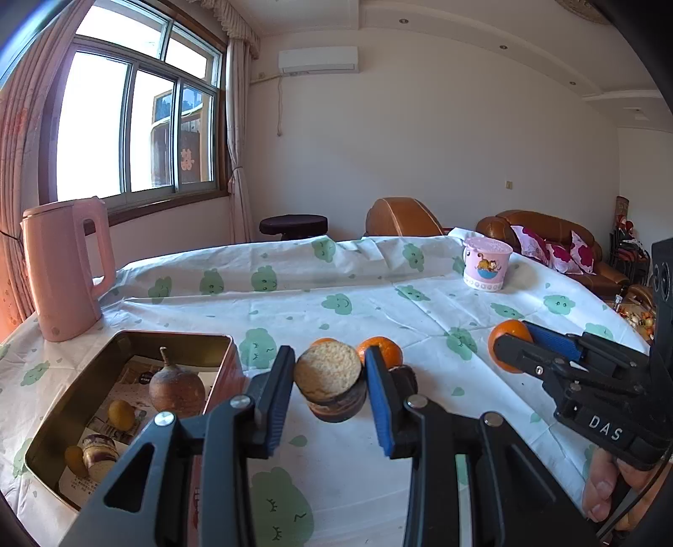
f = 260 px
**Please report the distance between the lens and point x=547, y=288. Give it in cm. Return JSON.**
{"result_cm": 35.1}

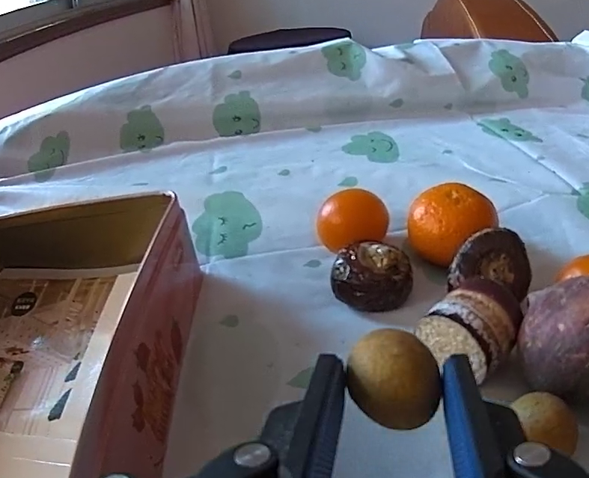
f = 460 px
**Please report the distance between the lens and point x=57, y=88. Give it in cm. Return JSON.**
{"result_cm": 141.1}

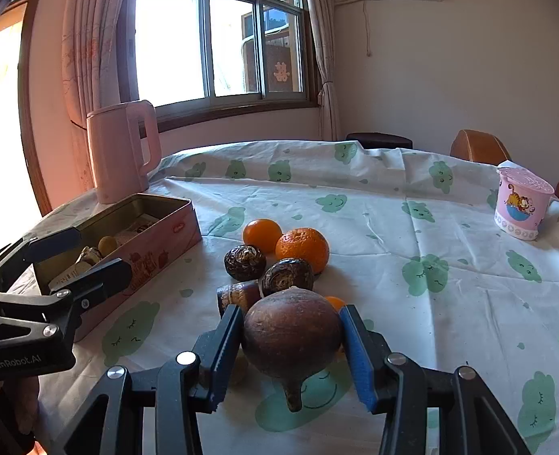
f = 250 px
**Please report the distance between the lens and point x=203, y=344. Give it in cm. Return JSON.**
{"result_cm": 8.1}

